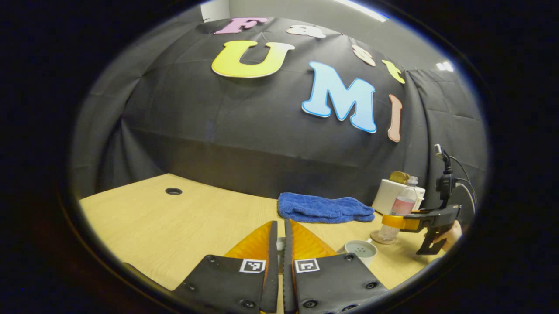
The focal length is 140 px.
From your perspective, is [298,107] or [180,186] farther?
[298,107]

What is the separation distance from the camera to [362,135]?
0.532 meters

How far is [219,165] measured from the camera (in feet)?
1.592

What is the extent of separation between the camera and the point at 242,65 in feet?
1.370

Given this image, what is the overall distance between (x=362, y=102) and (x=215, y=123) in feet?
2.129

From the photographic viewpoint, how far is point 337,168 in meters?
0.535

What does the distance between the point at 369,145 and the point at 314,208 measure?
41.1cm

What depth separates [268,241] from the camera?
0.092 m

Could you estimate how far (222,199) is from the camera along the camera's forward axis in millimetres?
406

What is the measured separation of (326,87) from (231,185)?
0.612 metres

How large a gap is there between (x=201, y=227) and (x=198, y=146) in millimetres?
352

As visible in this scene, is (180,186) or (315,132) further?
(315,132)

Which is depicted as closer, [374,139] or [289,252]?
[289,252]

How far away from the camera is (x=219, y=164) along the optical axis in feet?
1.592

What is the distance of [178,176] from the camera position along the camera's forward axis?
47.9 centimetres

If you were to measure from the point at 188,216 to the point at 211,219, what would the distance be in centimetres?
5.5

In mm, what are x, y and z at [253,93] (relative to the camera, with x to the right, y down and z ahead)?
(-97, -290, 466)

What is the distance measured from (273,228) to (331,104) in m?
0.563

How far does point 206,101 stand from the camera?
435 millimetres

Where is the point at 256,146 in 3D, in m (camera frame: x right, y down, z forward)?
(-0.082, -0.057, 0.490)

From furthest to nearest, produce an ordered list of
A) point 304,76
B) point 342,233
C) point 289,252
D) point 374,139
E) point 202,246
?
1. point 374,139
2. point 304,76
3. point 342,233
4. point 202,246
5. point 289,252

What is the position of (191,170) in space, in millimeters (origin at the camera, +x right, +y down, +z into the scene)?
(-355, 45, 479)

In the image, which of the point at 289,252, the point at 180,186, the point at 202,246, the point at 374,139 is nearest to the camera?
the point at 289,252
